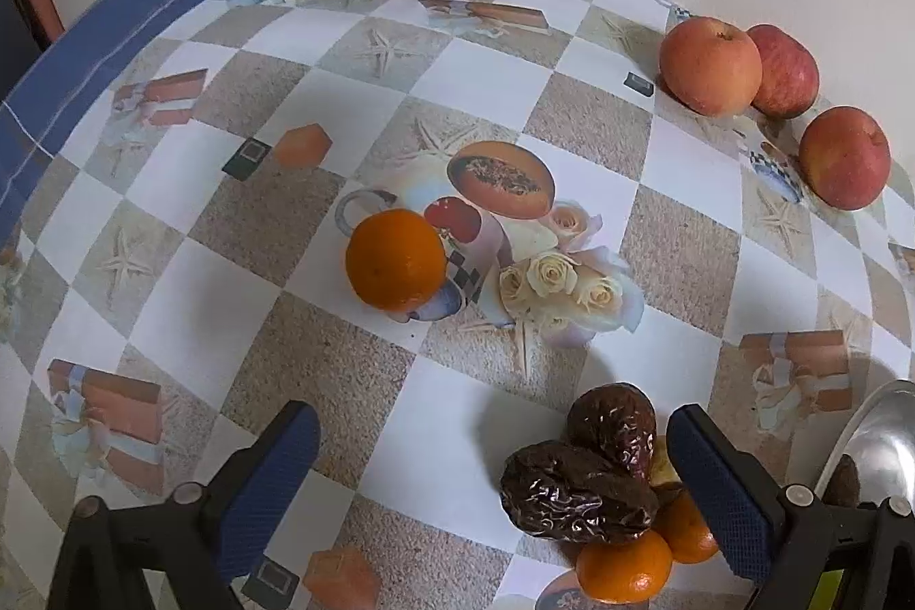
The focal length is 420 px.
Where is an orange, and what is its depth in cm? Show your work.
Position in the image: (397, 261)
Opposite edges: (379, 212), (411, 309)
Span in the image = √((411 − 379)² + (309 − 212)²) = 102 px
Physical span ≈ 3.8 cm
Distance from the camera = focal length × physical span ÷ span in the image = 420 × 3.8 ÷ 102 = 15.6 cm
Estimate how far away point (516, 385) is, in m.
0.167
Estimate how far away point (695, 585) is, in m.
0.139
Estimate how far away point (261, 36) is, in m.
0.223
